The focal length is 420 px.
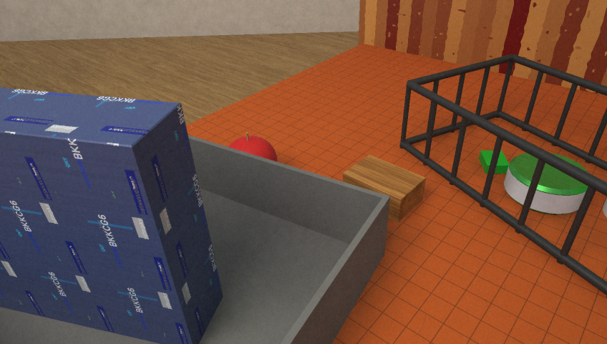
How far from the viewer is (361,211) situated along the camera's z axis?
0.407 m

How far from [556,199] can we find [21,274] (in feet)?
1.691

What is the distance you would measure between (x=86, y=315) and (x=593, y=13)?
0.807 metres

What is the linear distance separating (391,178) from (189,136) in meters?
0.239

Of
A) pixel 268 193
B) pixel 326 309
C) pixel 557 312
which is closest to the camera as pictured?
pixel 326 309

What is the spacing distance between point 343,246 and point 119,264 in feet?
0.721

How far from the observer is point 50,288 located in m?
0.346

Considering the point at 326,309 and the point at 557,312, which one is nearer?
the point at 326,309

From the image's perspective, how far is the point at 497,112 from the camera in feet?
2.144

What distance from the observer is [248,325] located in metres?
0.363

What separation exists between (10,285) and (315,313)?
0.266 m

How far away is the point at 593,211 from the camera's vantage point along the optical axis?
18.60 inches

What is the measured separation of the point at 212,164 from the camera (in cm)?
49.3

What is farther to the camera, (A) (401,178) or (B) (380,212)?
(A) (401,178)

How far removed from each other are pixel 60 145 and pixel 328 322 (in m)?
0.222

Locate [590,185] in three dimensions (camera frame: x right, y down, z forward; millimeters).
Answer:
(243, 11, 359)

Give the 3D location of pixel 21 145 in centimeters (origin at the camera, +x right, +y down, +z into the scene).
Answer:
(-17.1, -1.6, 25.7)

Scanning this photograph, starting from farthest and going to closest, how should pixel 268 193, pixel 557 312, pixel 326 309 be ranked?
pixel 268 193, pixel 557 312, pixel 326 309

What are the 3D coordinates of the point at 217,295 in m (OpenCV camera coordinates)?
(-0.076, 0.110, 0.377)

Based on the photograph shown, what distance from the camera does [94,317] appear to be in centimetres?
35.4

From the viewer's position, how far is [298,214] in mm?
459

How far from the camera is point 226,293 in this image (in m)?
0.393
